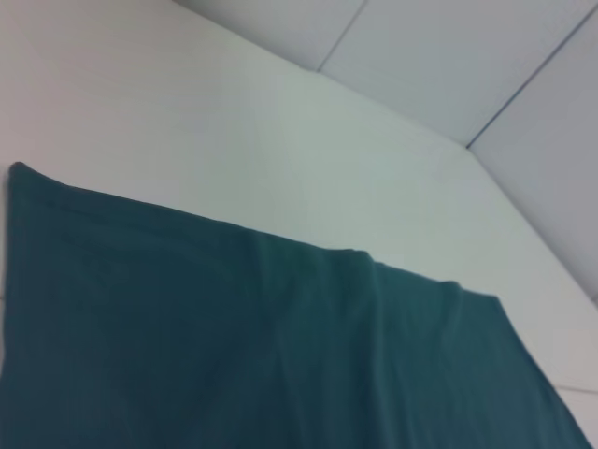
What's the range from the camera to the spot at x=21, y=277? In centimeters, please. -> Looks like 31.3 centimeters.
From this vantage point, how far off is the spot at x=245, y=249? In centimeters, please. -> The depth is 44.5 centimeters.
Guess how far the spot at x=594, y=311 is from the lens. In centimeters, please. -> I'd estimate 85.2 centimeters.
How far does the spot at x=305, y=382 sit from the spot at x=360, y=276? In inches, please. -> That's roughly 5.5 inches.
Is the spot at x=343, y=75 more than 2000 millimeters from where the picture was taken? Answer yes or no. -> No
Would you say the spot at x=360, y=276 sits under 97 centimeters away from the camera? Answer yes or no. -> Yes
